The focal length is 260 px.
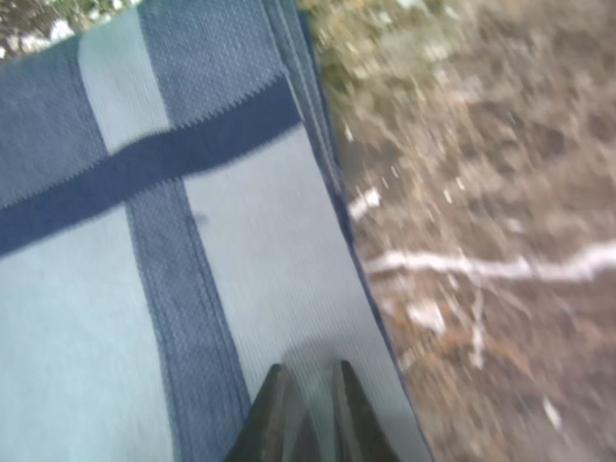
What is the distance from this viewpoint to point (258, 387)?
9.9 centimetres

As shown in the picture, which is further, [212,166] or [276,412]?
[212,166]

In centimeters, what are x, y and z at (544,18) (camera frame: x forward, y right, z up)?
(11.0, 10.0, 8.4)

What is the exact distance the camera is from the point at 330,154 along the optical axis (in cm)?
11.7

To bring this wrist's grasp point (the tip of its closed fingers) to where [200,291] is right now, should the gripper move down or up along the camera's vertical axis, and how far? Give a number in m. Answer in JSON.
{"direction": "up", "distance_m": 0.029}

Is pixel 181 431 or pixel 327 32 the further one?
pixel 327 32

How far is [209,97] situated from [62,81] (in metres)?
0.068

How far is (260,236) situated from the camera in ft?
0.352

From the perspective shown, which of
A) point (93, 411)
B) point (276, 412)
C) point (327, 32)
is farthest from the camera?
point (327, 32)

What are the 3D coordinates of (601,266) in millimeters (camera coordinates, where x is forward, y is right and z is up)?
(99, 112, -13)

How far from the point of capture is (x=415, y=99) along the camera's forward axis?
0.382 ft

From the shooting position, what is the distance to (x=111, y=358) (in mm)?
100

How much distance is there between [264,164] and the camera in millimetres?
111

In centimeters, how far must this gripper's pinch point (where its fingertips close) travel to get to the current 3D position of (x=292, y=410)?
1.3

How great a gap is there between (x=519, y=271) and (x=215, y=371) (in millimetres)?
125

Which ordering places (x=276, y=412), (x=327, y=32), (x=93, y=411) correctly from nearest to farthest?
(x=276, y=412), (x=93, y=411), (x=327, y=32)

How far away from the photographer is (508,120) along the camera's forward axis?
0.358 feet

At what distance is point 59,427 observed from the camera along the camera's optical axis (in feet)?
0.316

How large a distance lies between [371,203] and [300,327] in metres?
0.058

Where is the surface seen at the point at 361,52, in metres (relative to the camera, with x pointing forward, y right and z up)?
(0.123, 0.025, 0.079)

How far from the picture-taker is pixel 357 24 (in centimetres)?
12.4

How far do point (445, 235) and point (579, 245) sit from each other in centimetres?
4.8

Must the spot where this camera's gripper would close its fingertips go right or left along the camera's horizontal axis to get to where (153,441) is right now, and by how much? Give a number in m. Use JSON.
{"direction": "left", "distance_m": 0.059}

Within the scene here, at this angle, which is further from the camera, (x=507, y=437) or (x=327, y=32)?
(x=327, y=32)

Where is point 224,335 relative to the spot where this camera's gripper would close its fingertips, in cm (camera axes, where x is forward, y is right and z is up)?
(0.6, -3.3, 1.3)

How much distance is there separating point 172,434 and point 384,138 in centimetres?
14.2

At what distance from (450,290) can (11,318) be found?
18.1 centimetres
